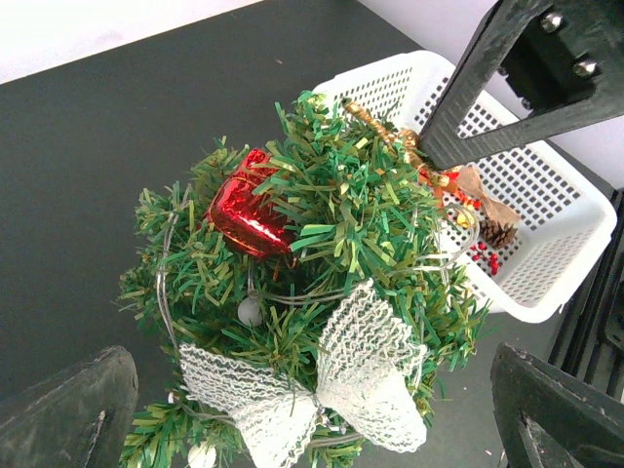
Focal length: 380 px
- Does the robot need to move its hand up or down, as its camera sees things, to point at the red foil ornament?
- up
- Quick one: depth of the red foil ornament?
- 151 millimetres
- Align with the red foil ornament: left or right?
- left
